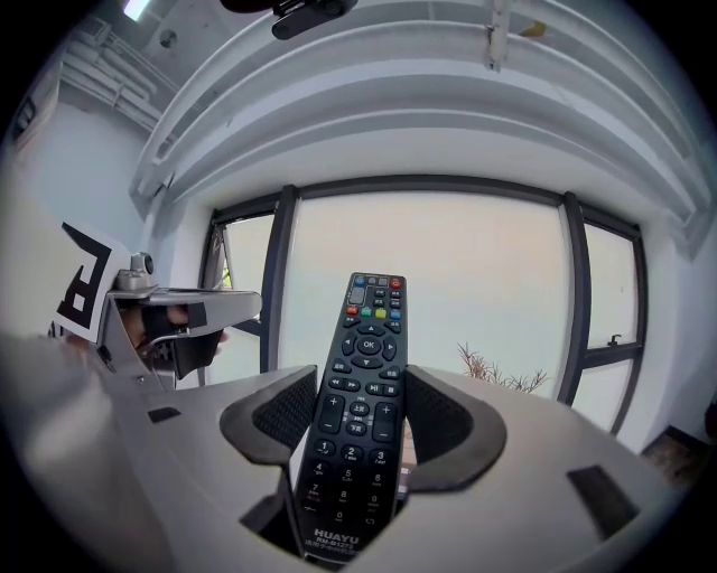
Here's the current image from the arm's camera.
[request] Based on this photo, what's the distance between the spot at (371,200) and the spot at (391,185)?
a: 28.5 centimetres
b: 59.8 centimetres
c: 13.6 centimetres
[reply] c
[request] Based on this photo, what's the distance between the spot at (455,266) and the spot at (452,287)?
a: 9.5 centimetres
b: 4.9 centimetres
c: 2.5 centimetres
[reply] a
[request] Based on this photo, what's the distance between the spot at (248,266) and the spot at (426,331)?
a: 126.2 centimetres
b: 28.0 centimetres
c: 59.5 centimetres
d: 13.2 centimetres
[reply] a
